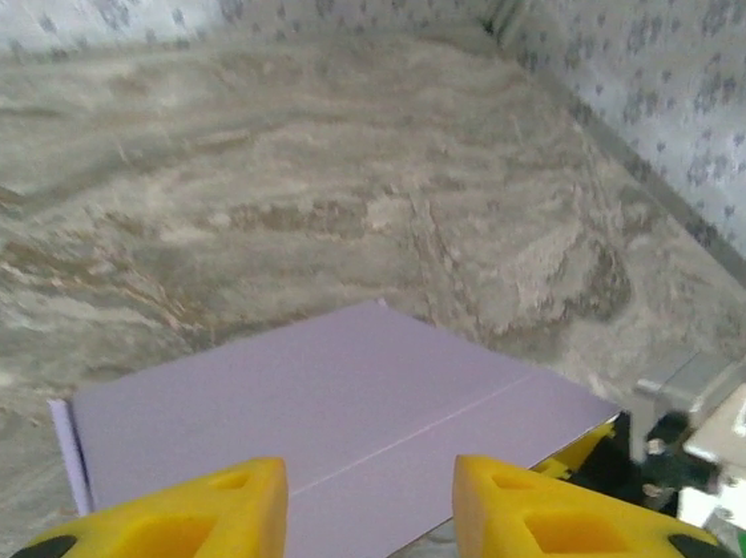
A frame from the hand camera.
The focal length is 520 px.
Determine if the end effector, advanced 31 cm along its pointing direction, would still be short of the paper box located at <329, 396>. Reply YES or NO. -> NO
Check whether the paper box located at <329, 396> lies right of the TCP. Reply YES or NO. -> NO
